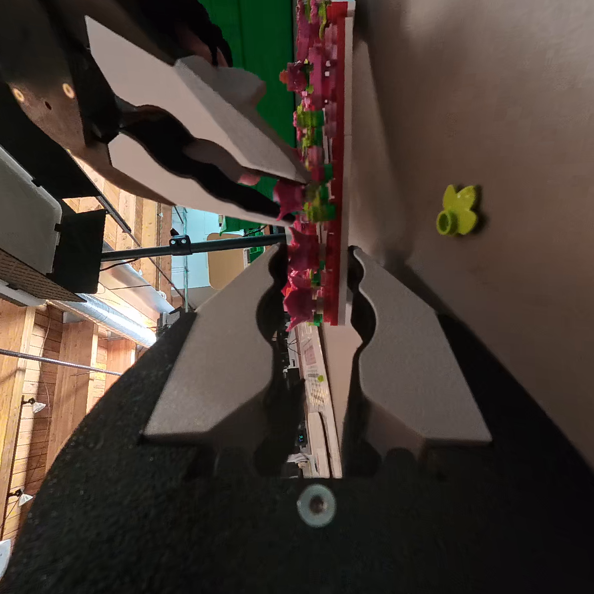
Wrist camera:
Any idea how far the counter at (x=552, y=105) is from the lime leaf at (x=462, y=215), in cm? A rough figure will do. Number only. 3
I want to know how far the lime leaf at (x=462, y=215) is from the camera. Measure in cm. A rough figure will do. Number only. 8
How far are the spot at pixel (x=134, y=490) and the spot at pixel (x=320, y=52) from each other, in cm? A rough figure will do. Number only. 15
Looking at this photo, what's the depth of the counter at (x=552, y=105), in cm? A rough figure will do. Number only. 6
